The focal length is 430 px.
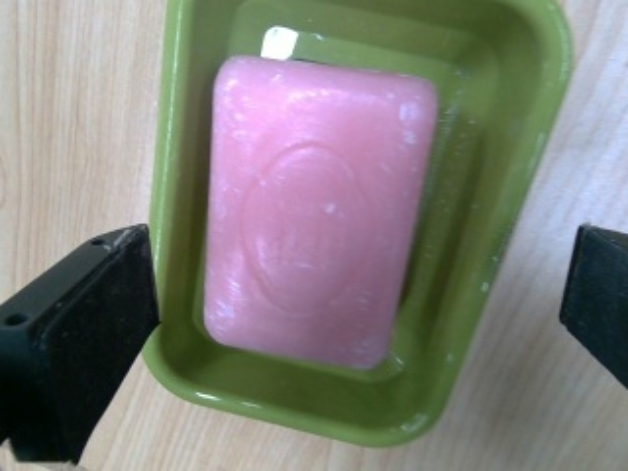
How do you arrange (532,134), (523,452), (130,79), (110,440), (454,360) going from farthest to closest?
(110,440), (523,452), (130,79), (454,360), (532,134)

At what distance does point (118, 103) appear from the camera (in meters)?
0.141

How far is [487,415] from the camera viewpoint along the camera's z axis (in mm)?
163

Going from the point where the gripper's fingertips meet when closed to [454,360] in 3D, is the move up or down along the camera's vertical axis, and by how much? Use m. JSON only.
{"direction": "down", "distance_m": 0.033}

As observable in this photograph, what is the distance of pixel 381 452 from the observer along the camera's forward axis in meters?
0.174

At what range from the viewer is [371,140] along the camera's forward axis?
0.315 feet

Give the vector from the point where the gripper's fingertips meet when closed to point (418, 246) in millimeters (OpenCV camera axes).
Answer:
(25, 2, 29)

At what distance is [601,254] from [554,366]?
87mm

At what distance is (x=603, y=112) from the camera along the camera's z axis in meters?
0.126

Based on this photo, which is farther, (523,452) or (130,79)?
(523,452)

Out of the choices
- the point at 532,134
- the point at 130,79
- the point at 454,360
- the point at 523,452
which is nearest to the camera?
the point at 532,134

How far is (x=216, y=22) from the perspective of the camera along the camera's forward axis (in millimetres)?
111

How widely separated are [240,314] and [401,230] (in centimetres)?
4.7

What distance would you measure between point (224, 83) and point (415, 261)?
0.082m

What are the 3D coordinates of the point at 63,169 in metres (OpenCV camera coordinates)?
(-0.089, -0.023, 0.150)

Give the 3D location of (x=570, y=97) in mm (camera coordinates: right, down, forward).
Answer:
(76, -41, 125)

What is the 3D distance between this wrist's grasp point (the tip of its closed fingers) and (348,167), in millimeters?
22

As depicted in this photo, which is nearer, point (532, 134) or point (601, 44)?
point (532, 134)

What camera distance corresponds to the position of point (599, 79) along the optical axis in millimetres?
123

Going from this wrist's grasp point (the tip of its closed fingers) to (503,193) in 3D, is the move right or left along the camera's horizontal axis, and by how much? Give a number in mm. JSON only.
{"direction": "right", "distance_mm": 37}

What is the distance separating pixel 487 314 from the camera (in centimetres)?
15.0

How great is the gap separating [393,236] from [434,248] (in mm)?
40

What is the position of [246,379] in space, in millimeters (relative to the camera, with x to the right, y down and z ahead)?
(-22, 47, 139)

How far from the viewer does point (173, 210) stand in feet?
0.376

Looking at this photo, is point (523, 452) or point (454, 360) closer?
point (454, 360)

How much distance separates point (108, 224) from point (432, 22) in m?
0.126

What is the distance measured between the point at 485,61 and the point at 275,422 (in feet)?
0.405
